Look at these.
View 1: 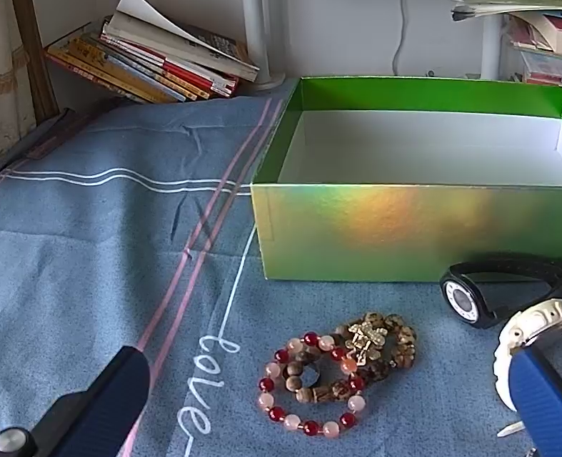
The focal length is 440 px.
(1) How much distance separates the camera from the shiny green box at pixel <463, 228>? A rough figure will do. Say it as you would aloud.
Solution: twenty-four centimetres
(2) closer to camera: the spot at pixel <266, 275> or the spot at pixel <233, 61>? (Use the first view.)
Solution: the spot at pixel <266, 275>
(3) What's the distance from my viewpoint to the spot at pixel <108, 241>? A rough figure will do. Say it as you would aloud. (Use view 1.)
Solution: thirty-four centimetres
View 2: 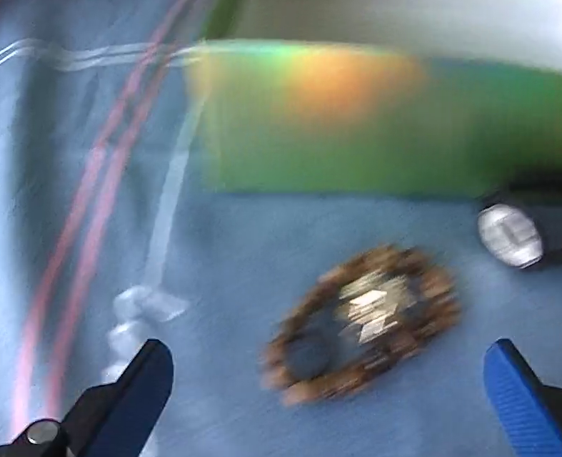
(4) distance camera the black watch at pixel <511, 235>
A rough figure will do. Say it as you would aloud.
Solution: sixteen centimetres
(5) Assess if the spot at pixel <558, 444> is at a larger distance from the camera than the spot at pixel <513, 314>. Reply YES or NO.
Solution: NO
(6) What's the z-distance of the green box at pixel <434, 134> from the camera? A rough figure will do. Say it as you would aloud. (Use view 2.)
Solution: sixteen centimetres
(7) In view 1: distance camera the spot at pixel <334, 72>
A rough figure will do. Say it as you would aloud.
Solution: sixty-eight centimetres
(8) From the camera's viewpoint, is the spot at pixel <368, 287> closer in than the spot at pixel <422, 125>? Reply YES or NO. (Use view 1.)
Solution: YES
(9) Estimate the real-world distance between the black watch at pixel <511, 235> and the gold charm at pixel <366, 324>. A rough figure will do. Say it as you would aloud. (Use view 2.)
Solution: seven centimetres
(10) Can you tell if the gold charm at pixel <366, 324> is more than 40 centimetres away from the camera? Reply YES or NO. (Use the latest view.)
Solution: NO
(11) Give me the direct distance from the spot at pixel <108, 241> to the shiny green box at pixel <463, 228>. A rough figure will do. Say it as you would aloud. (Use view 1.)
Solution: twenty-six centimetres
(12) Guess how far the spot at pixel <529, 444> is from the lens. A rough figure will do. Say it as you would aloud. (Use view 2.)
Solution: seven centimetres
